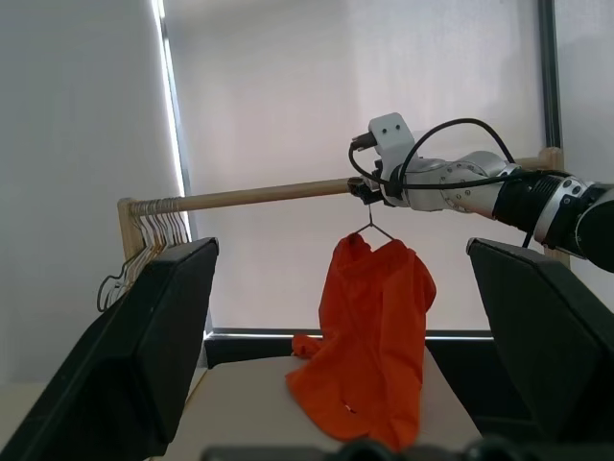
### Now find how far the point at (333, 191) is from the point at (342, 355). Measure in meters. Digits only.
0.305

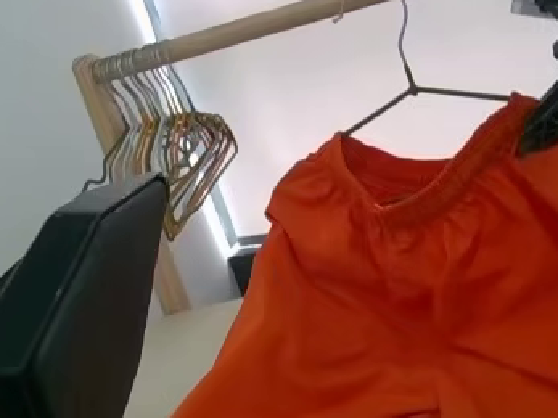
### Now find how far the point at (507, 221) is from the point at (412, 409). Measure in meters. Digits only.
0.149

